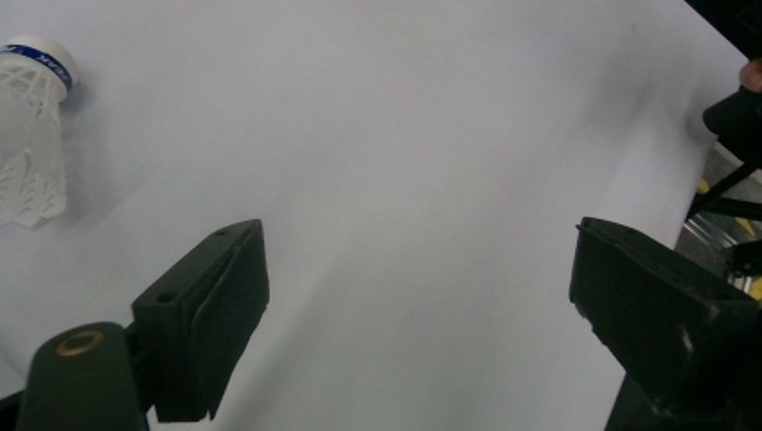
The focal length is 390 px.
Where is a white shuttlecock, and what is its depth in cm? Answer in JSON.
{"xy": [29, 131], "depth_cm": 15.6}
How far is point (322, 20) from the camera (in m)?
0.242
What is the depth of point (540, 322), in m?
0.222
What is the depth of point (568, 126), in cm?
27.3
